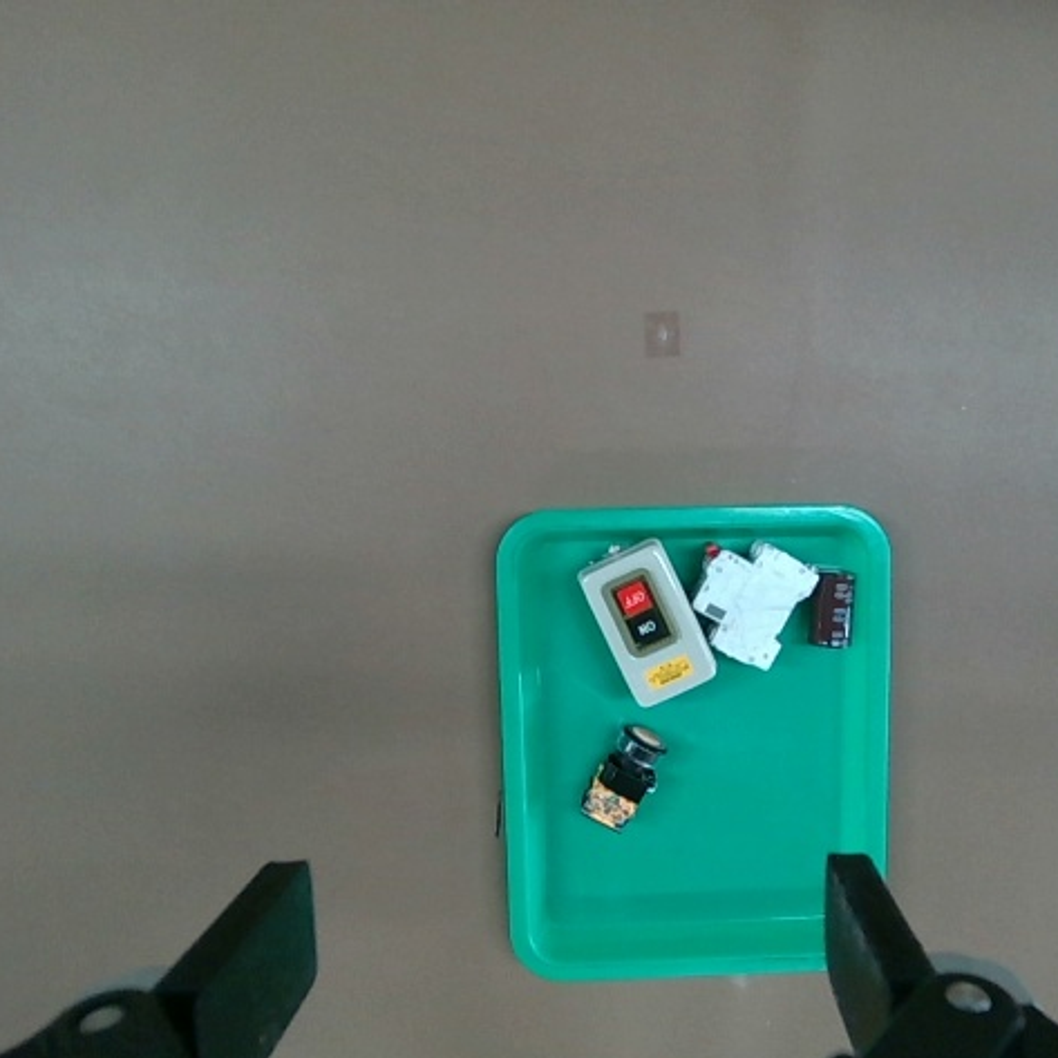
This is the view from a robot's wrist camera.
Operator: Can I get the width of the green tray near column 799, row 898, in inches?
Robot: 10.5 in
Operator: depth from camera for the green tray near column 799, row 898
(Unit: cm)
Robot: 63.3 cm
